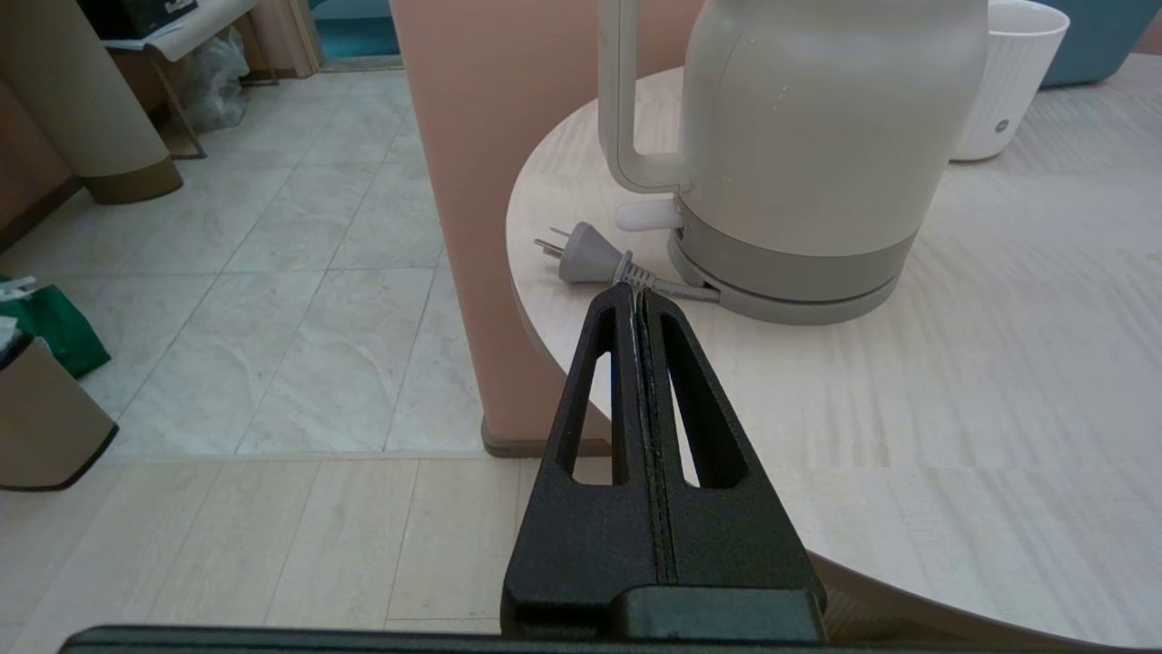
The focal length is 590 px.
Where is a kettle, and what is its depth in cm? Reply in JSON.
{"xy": [829, 83], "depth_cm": 25.0}
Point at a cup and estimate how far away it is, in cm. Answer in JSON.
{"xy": [1014, 84], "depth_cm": 42.3}
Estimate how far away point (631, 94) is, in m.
0.285
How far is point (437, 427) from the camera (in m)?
1.216
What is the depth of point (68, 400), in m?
1.158
